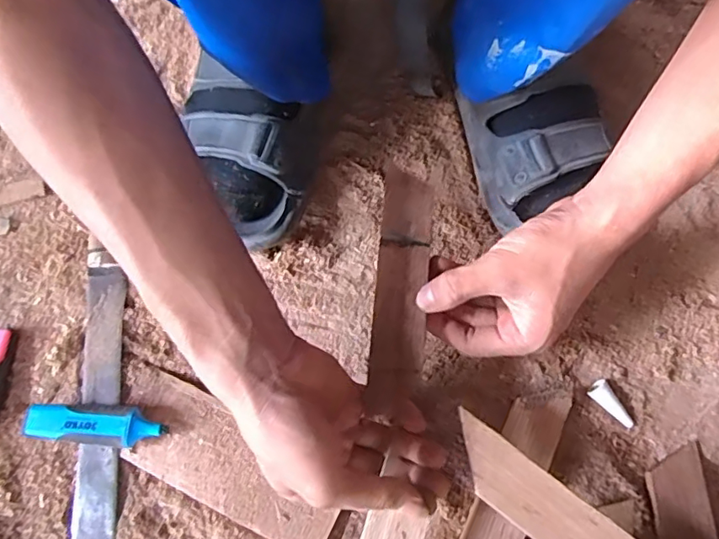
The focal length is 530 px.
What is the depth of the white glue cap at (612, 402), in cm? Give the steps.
Edge pixels: (591, 386), (634, 423)
Physical span ≈ 4.1 cm
Apparent span = sqrt((634 - 591)^2 + (423 - 386)^2) = 57 px
Depth = focal length * physical span / apparent span = 530 * 4.1 / 57 = 38.1 cm
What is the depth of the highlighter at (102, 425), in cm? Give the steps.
Edge pixels: (24, 420), (166, 430)
Physical span ≈ 10.2 cm
Apparent span = sqrt((166 - 24)^2 + (430 - 420)^2) = 142 px
Depth = focal length * physical span / apparent span = 530 * 10.2 / 142 = 38.1 cm
